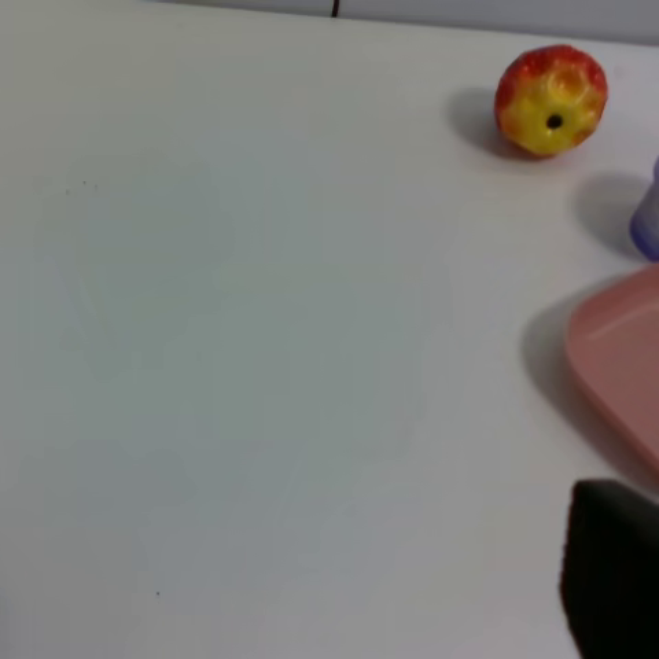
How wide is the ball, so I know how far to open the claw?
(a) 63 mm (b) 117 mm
a
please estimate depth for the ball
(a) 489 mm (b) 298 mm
a
